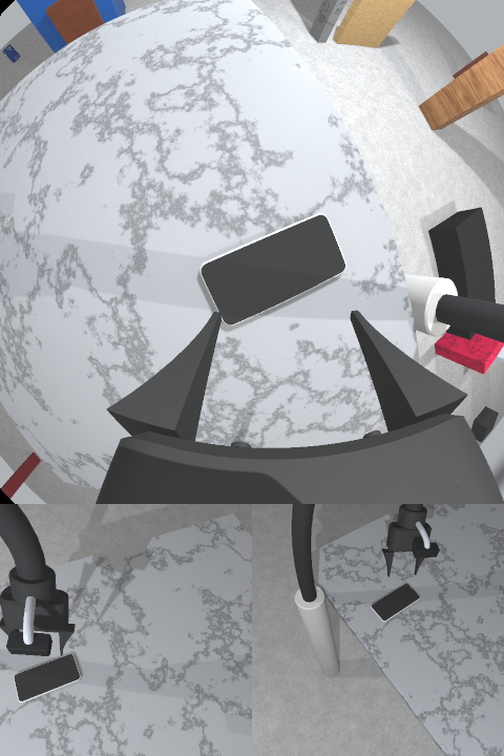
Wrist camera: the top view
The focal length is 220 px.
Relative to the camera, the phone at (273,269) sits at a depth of 22.3 centimeters.
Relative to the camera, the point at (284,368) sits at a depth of 23.0 centimeters.
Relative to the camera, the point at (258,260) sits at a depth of 22.2 centimeters.
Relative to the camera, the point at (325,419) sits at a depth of 23.3 centimeters.
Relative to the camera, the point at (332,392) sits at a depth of 23.5 centimeters.
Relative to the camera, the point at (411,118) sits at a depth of 98.3 centimeters.
